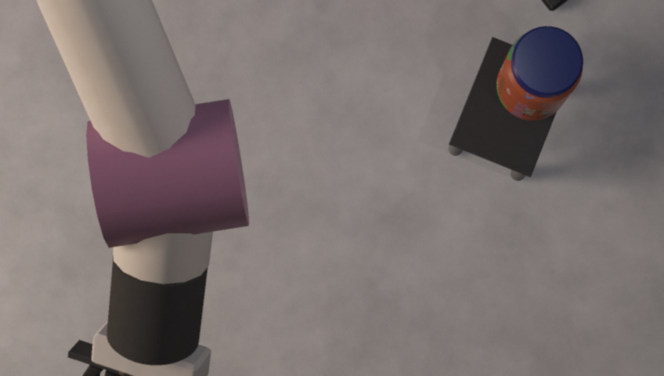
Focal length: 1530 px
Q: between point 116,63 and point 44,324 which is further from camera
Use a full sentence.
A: From the camera's viewpoint, the farther of point 116,63 and point 44,324 is point 44,324.
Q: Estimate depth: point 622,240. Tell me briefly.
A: The scene depth at point 622,240 is 1.48 metres.
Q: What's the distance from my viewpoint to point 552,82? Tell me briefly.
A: The z-distance from the camera to point 552,82 is 1.31 metres.
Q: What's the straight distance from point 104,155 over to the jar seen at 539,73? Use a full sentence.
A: A string stretched from point 104,155 to the jar seen at 539,73 would measure 0.44 metres.
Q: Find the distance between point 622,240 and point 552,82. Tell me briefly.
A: The distance separating point 622,240 and point 552,82 is roughly 0.24 metres.
